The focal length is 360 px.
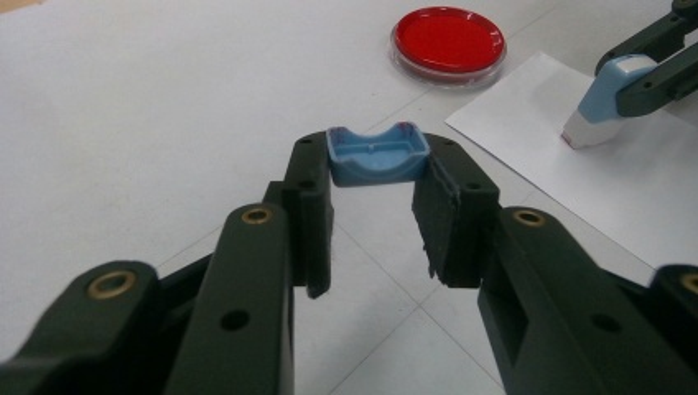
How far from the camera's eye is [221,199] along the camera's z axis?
0.189 m

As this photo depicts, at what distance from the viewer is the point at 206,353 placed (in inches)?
1.83

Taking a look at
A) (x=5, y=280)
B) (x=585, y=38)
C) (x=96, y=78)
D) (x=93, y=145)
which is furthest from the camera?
(x=585, y=38)

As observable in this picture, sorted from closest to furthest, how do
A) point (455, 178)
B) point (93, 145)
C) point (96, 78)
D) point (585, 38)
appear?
point (455, 178) → point (93, 145) → point (96, 78) → point (585, 38)

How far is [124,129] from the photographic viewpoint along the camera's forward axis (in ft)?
0.716

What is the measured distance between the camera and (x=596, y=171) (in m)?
0.199

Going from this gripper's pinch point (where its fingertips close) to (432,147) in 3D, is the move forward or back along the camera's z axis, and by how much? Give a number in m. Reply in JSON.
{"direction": "back", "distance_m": 0.018}

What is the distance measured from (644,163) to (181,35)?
1.068ft

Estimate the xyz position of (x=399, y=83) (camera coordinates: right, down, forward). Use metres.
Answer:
(0.034, -0.078, 0.243)

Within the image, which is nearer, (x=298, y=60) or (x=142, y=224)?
(x=142, y=224)

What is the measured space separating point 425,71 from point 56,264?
23.0 centimetres

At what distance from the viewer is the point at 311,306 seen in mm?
157

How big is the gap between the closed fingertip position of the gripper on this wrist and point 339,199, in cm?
8.2

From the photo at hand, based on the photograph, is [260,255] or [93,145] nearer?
[260,255]

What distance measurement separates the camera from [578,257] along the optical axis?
0.206ft

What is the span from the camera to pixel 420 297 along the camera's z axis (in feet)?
0.523

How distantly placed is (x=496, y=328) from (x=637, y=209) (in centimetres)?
16.5

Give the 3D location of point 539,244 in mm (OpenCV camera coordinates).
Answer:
(35, 9, 66)

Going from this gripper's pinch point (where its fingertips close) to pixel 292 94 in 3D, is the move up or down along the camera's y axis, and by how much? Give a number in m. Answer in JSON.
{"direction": "up", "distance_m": 0.064}

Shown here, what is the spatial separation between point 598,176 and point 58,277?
27.9 cm

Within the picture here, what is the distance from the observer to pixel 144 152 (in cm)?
20.7

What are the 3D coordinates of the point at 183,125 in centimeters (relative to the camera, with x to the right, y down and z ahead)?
(-10.2, -4.4, 22.0)

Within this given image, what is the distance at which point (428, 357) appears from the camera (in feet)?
0.476

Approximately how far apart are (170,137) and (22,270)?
97mm

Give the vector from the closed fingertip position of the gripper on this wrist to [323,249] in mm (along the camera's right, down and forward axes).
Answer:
(-10, 16, -27)

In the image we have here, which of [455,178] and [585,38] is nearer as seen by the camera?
[455,178]

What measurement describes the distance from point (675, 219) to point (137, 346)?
0.237 meters
